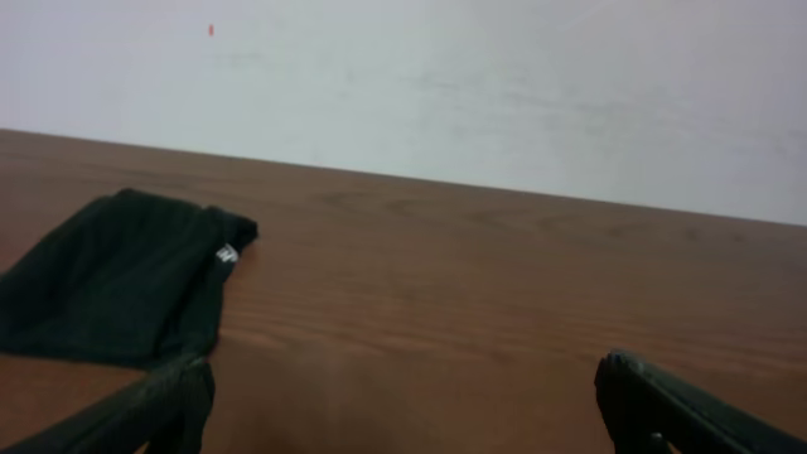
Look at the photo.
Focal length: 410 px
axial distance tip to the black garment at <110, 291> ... 7.0 in
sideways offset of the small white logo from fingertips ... left by 6.5 in
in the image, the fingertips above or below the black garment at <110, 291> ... below
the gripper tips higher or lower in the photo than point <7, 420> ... higher
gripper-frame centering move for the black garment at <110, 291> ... left by 8.7 in, down by 4.1 in
